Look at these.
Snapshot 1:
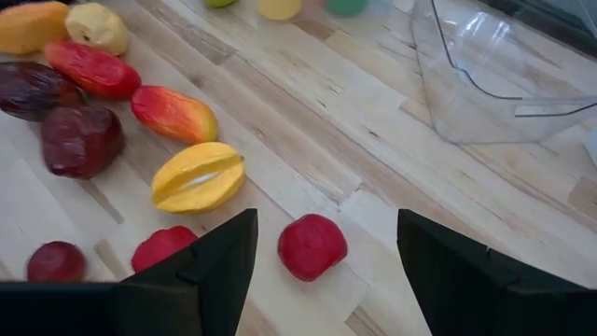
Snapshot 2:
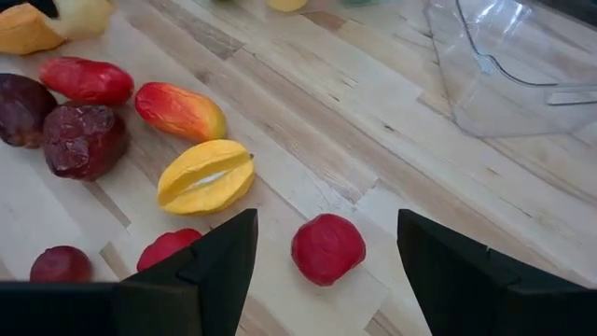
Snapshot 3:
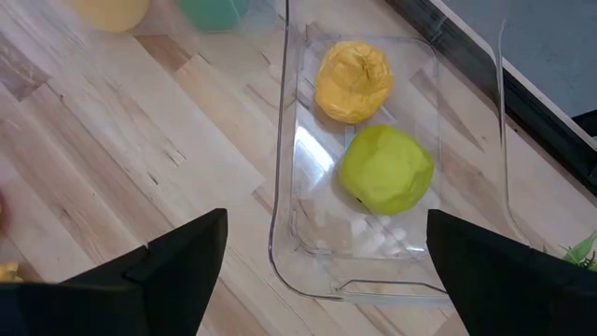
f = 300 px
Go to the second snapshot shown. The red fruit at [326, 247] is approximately 6 cm in width.
